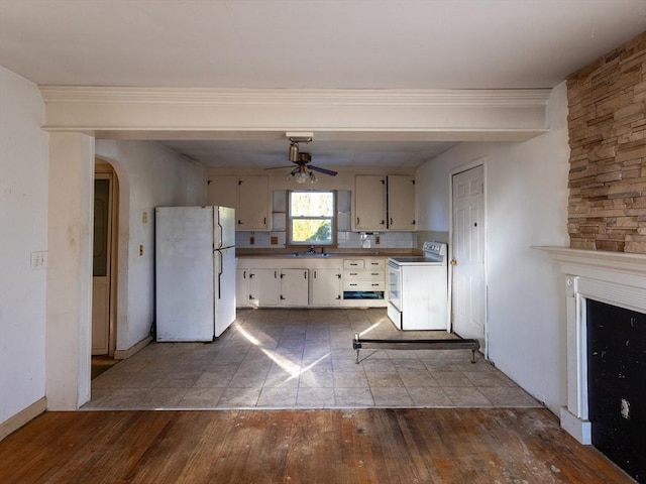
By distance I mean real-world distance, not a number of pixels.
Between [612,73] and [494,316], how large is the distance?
2.10 meters

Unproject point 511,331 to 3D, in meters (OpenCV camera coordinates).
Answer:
(1.60, 0.76, 2.97)

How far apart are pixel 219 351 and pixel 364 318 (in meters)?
2.14

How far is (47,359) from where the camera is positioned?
8.19ft

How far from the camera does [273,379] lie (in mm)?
3016

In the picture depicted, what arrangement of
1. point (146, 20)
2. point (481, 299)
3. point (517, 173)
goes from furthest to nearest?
point (481, 299)
point (517, 173)
point (146, 20)

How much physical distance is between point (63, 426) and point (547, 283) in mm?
3453

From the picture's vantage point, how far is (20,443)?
7.01ft

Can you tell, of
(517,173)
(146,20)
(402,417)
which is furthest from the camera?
(517,173)

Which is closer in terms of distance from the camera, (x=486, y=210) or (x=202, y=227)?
(x=486, y=210)

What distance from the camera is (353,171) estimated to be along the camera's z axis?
5.78 metres

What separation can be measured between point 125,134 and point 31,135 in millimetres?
556

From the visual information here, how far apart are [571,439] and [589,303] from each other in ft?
2.80

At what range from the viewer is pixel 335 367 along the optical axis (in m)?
3.27

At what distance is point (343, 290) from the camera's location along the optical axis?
17.9 ft

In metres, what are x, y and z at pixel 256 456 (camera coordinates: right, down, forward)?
(-0.38, 1.24, 2.02)

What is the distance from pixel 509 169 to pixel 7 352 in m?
3.86

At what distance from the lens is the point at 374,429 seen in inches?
89.8

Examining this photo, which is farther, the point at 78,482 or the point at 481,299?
the point at 481,299

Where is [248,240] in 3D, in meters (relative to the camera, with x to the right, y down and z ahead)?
(-1.28, -0.03, 6.02)

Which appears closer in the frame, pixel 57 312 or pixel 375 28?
pixel 375 28

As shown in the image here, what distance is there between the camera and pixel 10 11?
5.20ft

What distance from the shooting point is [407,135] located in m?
2.59
